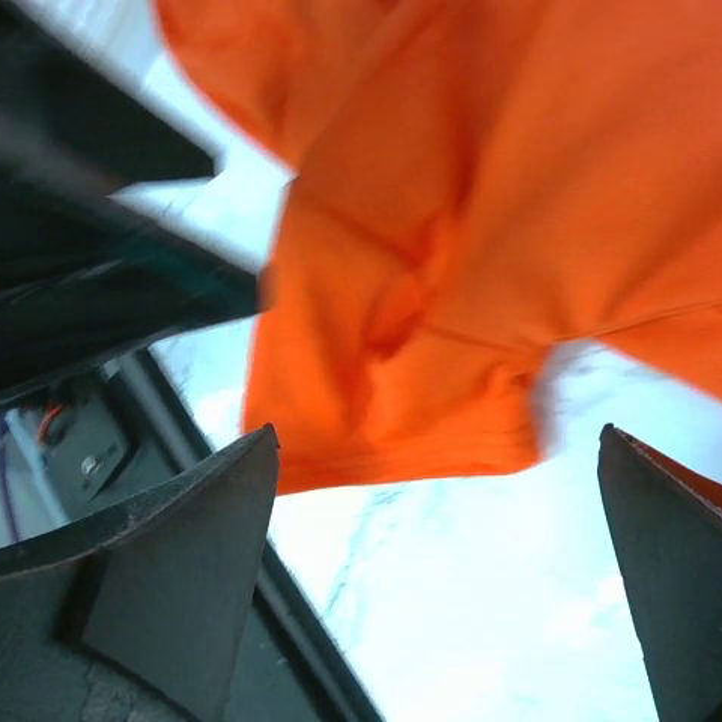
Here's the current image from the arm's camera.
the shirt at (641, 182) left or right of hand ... right
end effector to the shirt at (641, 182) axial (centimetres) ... 8.5
